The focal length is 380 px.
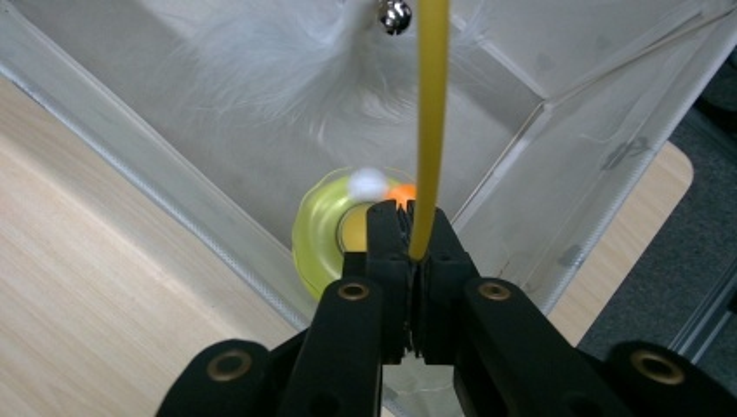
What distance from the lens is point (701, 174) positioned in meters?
1.04

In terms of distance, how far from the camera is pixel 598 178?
0.18 metres

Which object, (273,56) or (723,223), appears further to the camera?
(723,223)

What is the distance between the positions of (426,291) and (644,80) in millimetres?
219

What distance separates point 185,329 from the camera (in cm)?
33.2

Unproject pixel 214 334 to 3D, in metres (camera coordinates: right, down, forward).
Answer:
(-0.135, 0.112, 0.332)

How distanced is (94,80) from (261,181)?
178 mm

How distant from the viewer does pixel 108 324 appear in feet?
1.08

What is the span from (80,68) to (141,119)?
0.234 ft

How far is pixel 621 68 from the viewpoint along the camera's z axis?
0.27m

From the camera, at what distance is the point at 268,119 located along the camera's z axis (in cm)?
34.8

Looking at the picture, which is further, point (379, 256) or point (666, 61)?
point (666, 61)

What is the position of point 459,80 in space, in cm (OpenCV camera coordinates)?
(8.8, -12.2, 36.1)

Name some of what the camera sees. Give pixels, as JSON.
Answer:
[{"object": "yellow-green round toy", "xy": [322, 235]}, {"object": "small bell", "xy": [395, 14]}, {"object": "thin yellow wand", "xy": [430, 122]}]

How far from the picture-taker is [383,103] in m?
0.36

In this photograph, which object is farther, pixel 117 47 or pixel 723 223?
pixel 723 223

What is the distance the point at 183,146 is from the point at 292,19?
0.16m

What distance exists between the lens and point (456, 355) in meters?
0.08
